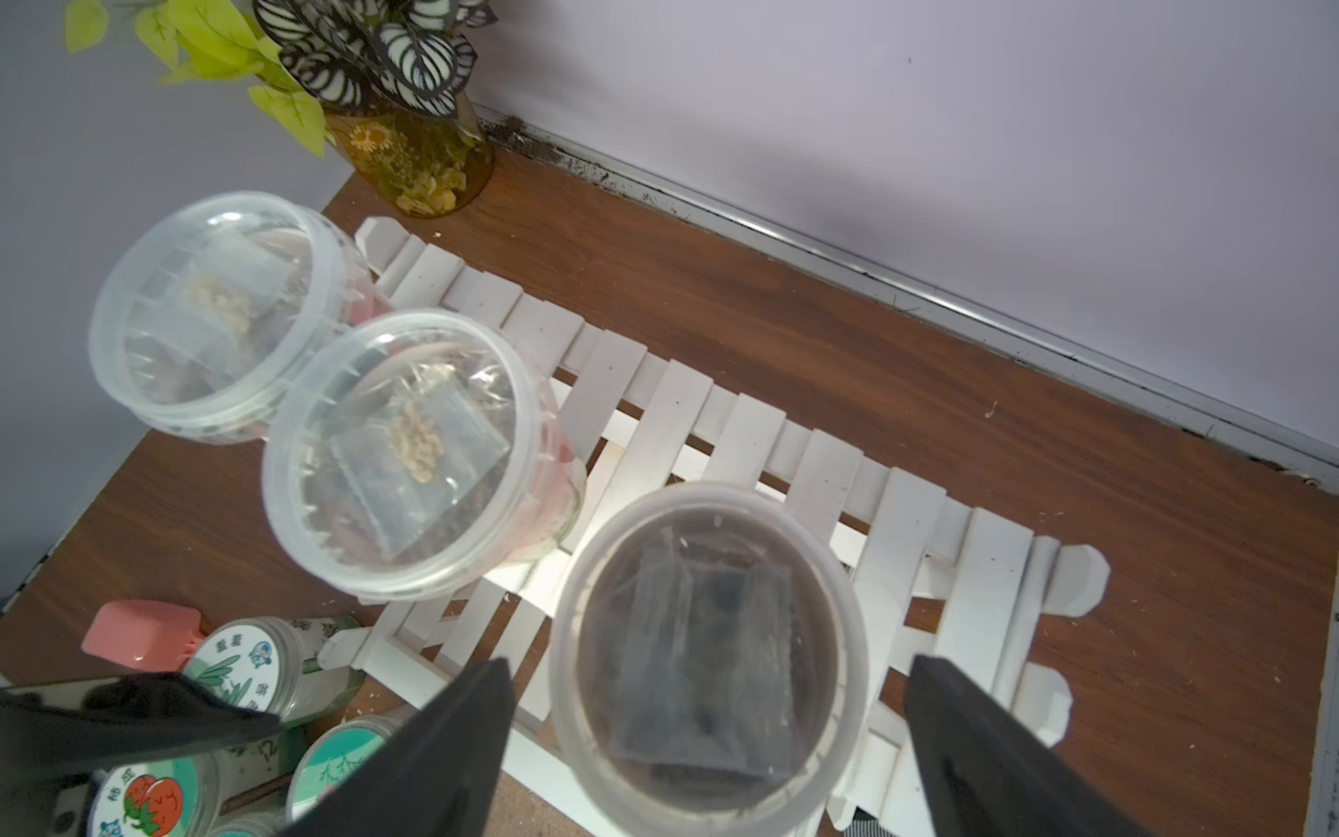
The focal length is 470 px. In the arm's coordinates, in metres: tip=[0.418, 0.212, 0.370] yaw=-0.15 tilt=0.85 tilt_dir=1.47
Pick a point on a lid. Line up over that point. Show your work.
Lid: pixel (402, 451)
Spot straight below the gripper: (720, 642)
Offset right in the picture ≈ -0.079 m
Offset up in the picture ≈ 0.049 m
Picture right, in the arm's axes = (cos(yaw), sin(yaw)) = (cos(-0.15), sin(-0.15)) = (0.989, -0.149)
Picture up, in the arm's axes = (-sin(yaw), cos(yaw)) = (0.149, 0.989)
Move = offset right × picture right + offset up × picture up = -0.079 × (0.989, -0.149) + 0.049 × (0.149, 0.989) = (-0.071, 0.060) m
New position = tip + move = (0.418, 0.212) + (-0.071, 0.060) = (0.347, 0.272) m
Distance to move = √((-0.071)² + 0.060²) = 0.093 m
Lined up already (within 0.02 m)? 0.093 ≥ 0.02, so no
